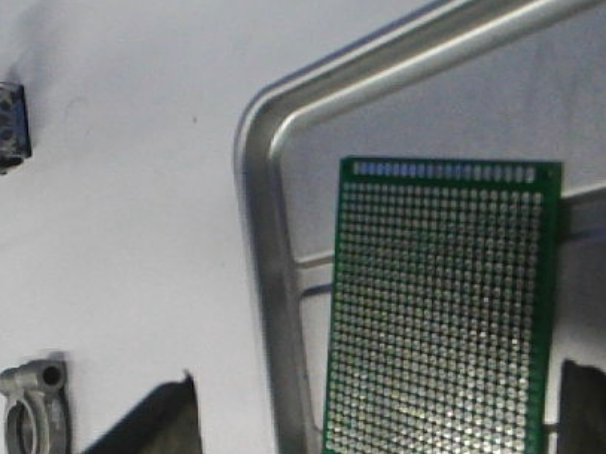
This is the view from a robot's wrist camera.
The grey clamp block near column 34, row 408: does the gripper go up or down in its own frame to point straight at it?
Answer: Down.
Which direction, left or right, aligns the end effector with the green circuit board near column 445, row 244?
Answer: Right.
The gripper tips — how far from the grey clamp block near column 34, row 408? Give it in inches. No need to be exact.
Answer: About 8 inches.
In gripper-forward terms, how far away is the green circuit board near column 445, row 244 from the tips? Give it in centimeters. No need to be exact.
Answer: About 5 centimeters.
